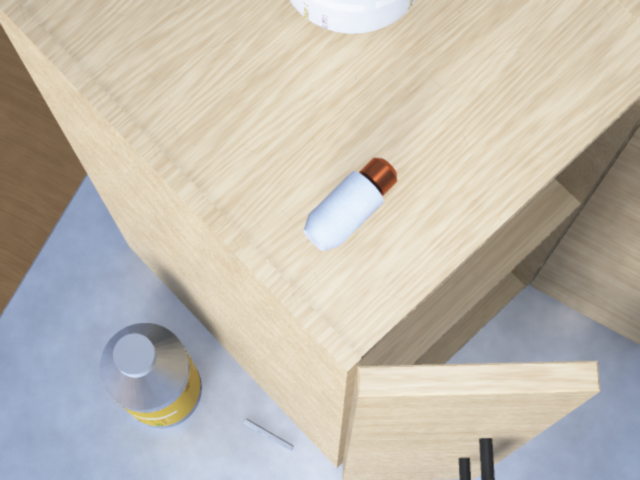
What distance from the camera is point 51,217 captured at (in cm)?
182.8

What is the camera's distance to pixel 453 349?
106.5 centimetres

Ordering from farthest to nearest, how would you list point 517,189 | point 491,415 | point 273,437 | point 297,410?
1. point 273,437
2. point 297,410
3. point 491,415
4. point 517,189

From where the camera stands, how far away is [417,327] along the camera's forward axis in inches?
32.41

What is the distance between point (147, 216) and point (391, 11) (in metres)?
0.252

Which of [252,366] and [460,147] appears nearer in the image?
[460,147]

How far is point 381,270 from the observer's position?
0.584 m

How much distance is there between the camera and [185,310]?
1084 millimetres

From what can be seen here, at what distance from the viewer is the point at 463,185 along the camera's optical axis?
0.595m

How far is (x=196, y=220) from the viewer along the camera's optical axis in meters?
0.608

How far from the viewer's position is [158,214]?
724mm

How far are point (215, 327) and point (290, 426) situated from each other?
0.410ft

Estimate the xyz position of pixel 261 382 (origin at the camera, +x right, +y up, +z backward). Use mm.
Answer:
(-48, -116, -1022)

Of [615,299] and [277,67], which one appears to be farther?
[615,299]

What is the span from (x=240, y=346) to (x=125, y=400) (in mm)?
96

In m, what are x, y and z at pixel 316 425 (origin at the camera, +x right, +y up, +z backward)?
(-0.003, -0.134, -0.904)

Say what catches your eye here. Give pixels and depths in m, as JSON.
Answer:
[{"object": "plug", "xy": [350, 204], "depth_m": 0.571}, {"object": "bottle", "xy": [151, 375], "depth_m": 0.922}]

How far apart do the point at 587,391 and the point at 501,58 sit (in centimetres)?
16.6
